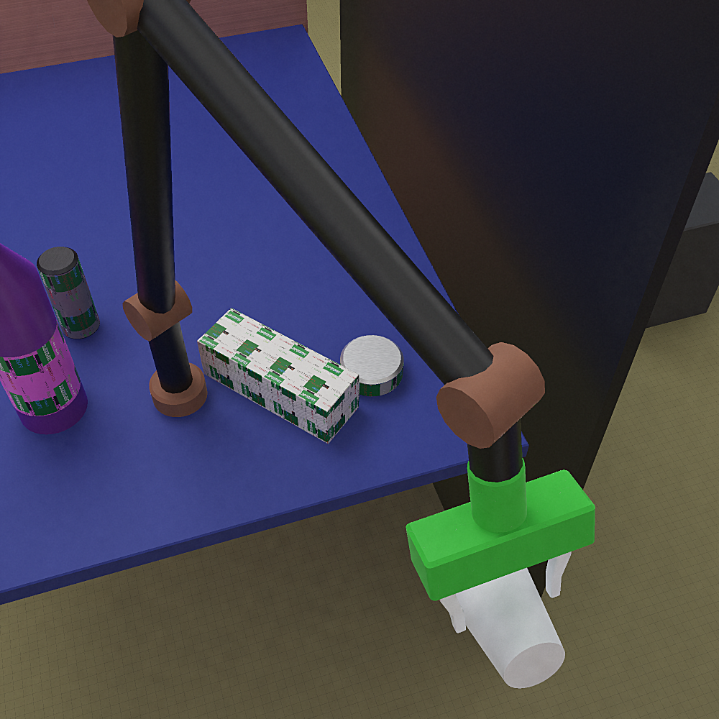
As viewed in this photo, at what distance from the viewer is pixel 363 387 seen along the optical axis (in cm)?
113.7

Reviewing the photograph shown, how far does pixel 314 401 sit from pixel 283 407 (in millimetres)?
63

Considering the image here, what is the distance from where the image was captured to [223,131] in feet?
5.013

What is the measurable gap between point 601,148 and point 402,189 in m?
0.754

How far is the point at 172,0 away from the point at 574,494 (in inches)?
19.59

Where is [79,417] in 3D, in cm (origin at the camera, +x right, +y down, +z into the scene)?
(-36.4, 7.5, 112.7)

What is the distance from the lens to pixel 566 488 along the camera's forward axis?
72.9cm

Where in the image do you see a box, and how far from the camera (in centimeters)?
(280,374), 108.9 centimeters

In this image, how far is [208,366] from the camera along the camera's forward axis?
115.6 cm

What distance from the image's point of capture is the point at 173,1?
24.81 inches

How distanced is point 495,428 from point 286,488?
1.651 feet

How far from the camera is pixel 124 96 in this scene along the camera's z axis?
28.38 inches

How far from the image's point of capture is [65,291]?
1141mm

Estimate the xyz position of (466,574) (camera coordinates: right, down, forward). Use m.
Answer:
(0.087, 0.174, 0.705)

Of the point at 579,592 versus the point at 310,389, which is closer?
the point at 310,389

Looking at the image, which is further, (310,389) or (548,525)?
(310,389)

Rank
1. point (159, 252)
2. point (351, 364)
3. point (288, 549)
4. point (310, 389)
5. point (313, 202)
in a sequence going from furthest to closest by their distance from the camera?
point (288, 549)
point (351, 364)
point (310, 389)
point (159, 252)
point (313, 202)

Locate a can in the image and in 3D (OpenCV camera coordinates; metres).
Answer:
(68, 292), at (-0.384, -0.089, 1.144)

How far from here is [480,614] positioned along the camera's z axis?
0.779 meters
